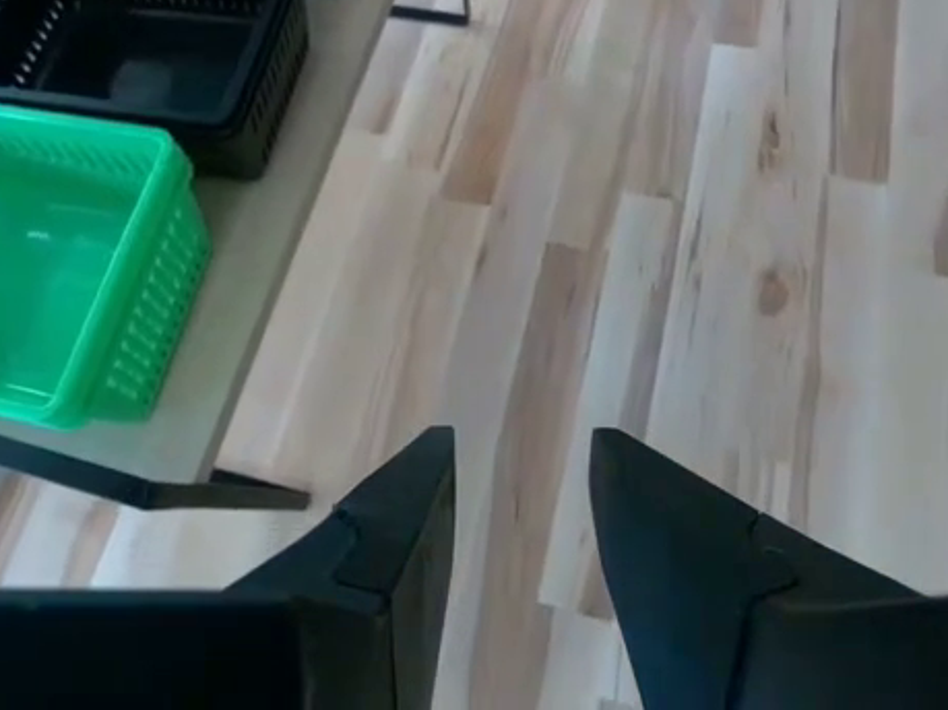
left-right and up-down from the tool axis to the black basket at (149, 46) (cm; positive means left and up): (+19, +9)
camera depth of the green basket at (7, 232) (cm): 32
the green basket at (7, 232) lateral offset from jaws (cm; count left as positive): +23
fingers to the black basket at (149, 46) forward along the approach axis (cm): 30
